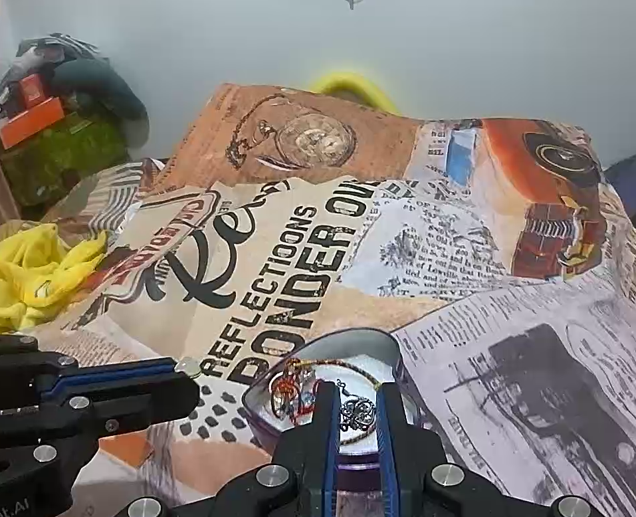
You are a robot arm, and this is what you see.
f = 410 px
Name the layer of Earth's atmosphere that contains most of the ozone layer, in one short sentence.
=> Most of the ozone layer is in the stratosphere.
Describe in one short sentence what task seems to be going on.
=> The gripper seems to be reaching for jewelry in a small container.
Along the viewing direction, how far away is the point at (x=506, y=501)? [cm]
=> 6.4 cm
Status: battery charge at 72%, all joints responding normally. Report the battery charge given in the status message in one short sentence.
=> The battery charge is 72%.
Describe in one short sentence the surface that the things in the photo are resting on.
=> They are resting on a fabric cover printed with newspaper-style text and vintage pictures.
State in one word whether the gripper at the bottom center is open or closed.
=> Open
